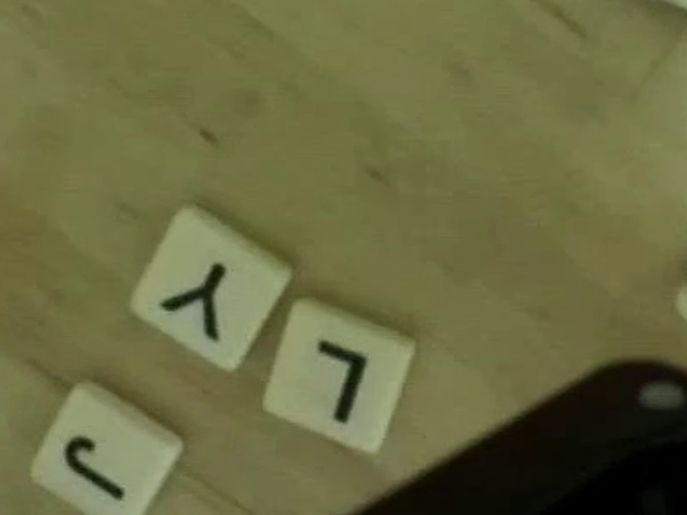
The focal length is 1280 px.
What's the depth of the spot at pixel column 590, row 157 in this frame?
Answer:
17.4 cm.
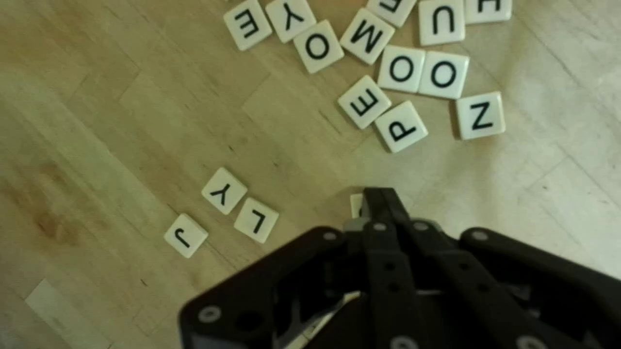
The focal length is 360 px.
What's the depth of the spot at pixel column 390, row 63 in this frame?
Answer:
16.2 cm.
